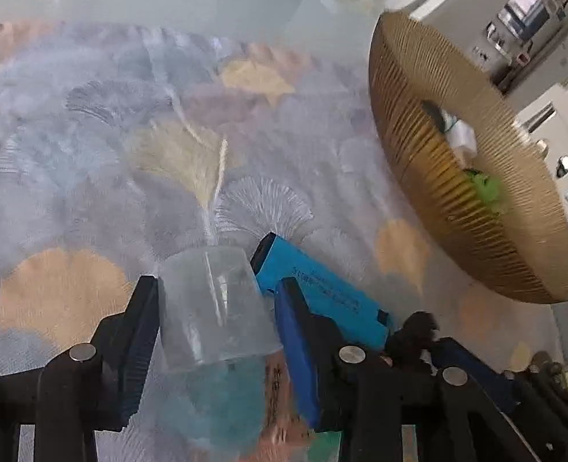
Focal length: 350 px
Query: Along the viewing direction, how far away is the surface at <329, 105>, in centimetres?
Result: 24.7
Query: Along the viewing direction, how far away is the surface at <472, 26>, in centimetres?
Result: 127.2
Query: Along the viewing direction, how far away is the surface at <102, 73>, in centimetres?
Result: 15.7
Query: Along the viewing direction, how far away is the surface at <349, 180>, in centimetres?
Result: 22.0
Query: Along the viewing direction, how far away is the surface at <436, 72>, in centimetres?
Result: 30.5
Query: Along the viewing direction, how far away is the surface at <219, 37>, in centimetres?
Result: 22.4
